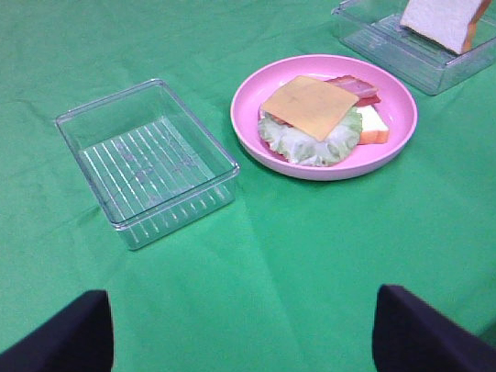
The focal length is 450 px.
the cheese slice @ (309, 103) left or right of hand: right
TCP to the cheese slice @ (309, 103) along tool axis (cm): 42.1
